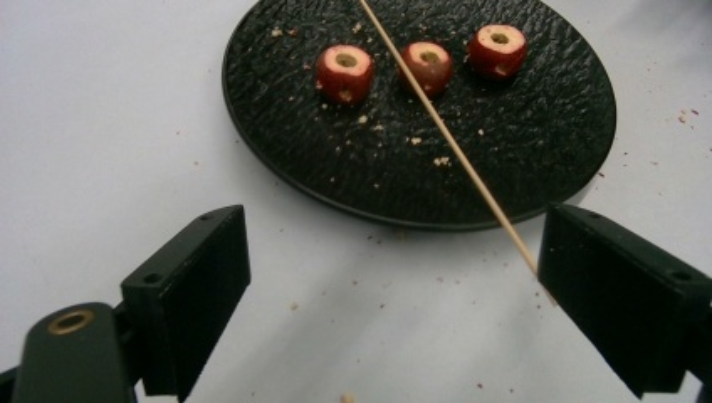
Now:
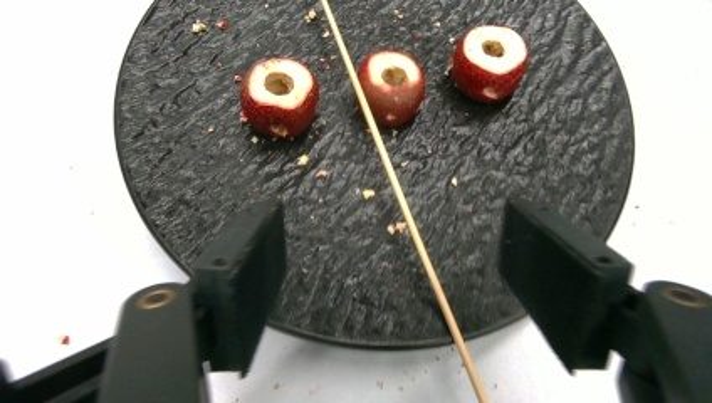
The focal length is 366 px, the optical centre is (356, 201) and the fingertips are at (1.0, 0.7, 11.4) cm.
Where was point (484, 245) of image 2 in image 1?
[510, 169]
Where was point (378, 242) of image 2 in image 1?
[428, 171]
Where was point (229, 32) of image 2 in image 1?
[298, 38]
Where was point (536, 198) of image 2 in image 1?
[545, 140]
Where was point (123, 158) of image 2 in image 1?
[232, 111]
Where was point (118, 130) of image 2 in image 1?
[226, 93]
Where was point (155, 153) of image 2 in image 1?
[253, 110]
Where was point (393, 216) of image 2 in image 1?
[437, 155]
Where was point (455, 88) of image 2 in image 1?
[473, 72]
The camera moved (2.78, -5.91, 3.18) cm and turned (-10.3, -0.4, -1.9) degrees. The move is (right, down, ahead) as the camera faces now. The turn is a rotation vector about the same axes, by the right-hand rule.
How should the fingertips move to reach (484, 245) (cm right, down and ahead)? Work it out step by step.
Same point in image 1: (510, 169)
Lens distortion: small
Corrected for the turn = (510, 169) rotated by (10.3, 0.4, 1.9) degrees = (520, 106)
Shift in y = 106 − 245 = -139 px
Pixels from centre = 106 − 201 = -95 px
Depth = (focal length × move down − pixels from centre × move ahead) ÷ shift = (366 × (-5.91) − (-95) × 3.18) ÷ (-139) = (-2163.06 − (-302.1)) ÷ (-139) = -1860.96 ÷ (-139) = 13.4 cm
Right of the camera = (x − centre x) × depth ÷ focal length = (484 − 356) × 13.4 ÷ 366 = 4.7 cm
Down from the camera = (y − centre y) × depth ÷ focal length = (245 − 201) × 13.4 ÷ 366 = 1.6 cm
Offset = (right, down, depth) − fingertips = (4.7, 1.6, 13.4) − (1.0, 0.7, 11.4) = (3.7, 0.9, 2.0) cm
Between the fingers? no
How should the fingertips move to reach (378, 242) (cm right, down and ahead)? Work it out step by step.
Same point in image 1: (428, 171)
Lens distortion: small
Corrected for the turn = (428, 171) rotated by (10.3, 0.4, 1.9) degrees = (435, 106)
Shift in y = 106 − 242 = -136 px
Pixels from centre = 106 − 201 = -95 px
Depth = (focal length × move down − pixels from centre × move ahead) ÷ shift = (366 × (-5.91) − (-95) × 3.18) ÷ (-136) = (-2163.06 − (-302.1)) ÷ (-136) = -1860.96 ÷ (-136) = 13.7 cm
Right of the camera = (x − centre x) × depth ÷ focal length = (378 − 356) × 13.7 ÷ 366 = 0.8 cm
Down from the camera = (y − centre y) × depth ÷ focal length = (242 − 201) × 13.7 ÷ 366 = 1.5 cm
Offset = (right, down, depth) − fingertips = (0.8, 1.5, 13.7) − (1.0, 0.7, 11.4) = (-0.2, 0.8, 2.3) cm
Between the fingers? no
